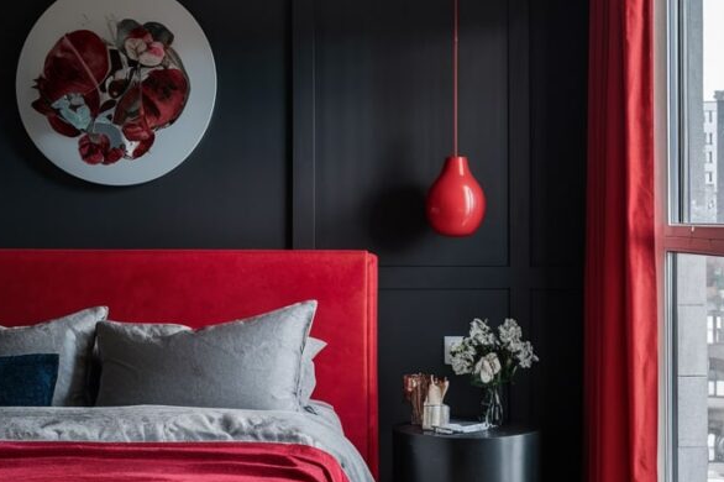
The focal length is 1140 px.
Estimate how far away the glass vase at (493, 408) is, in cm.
414.8
